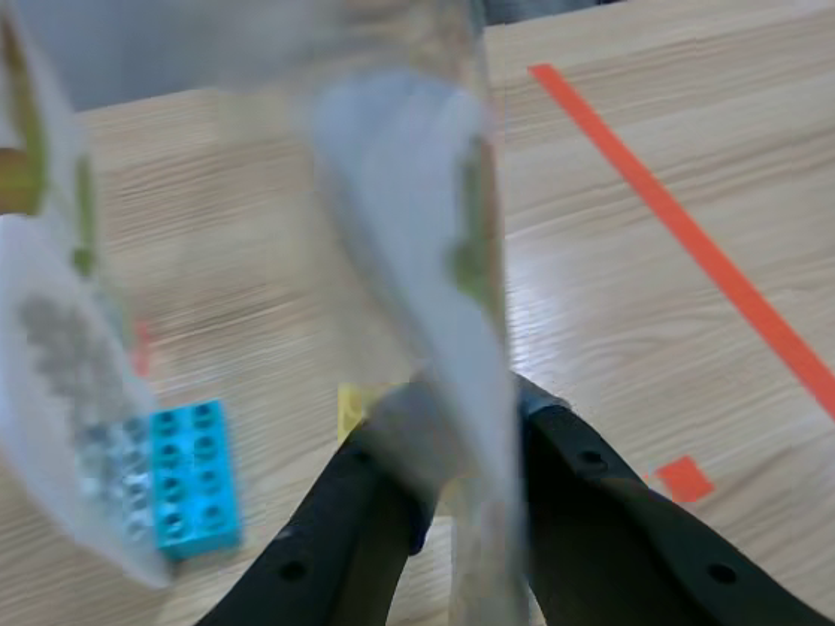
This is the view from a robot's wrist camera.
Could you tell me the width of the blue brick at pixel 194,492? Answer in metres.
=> about 0.030 metres
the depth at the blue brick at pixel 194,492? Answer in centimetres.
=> about 22.9 centimetres
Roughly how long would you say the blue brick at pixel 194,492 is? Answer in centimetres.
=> about 6.1 centimetres
